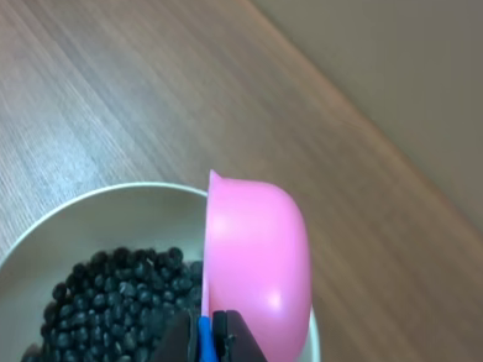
[request] In the approach direction, what's the distance between the fingertips and the pink scoop at (256, 258)?
[reply] 0.027 metres.
[request] Measure the sideways offset of the pink scoop at (256, 258) from the jaws.
[reply] Right: 0.014 metres.
[request] vertical offset, wrist-cam image, gripper line to the pink scoop at (256, 258)
[reply] Up: 0.001 metres.
